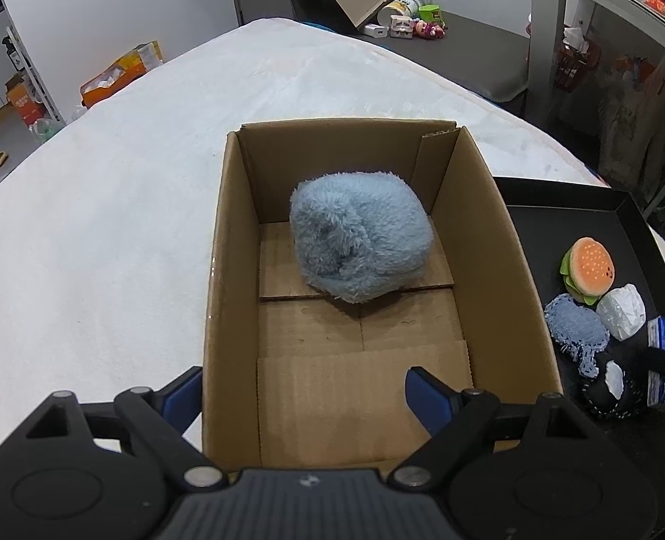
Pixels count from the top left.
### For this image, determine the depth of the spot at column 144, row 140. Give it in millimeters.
It's roughly 380mm from the lens.

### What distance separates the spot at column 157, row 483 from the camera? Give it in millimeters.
50mm, roughly.

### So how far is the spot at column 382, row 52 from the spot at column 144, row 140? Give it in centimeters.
It's about 35.5cm.

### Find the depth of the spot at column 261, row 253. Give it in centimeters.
26.4cm or so.

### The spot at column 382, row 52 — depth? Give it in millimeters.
About 455mm.

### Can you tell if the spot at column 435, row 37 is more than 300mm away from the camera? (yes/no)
yes

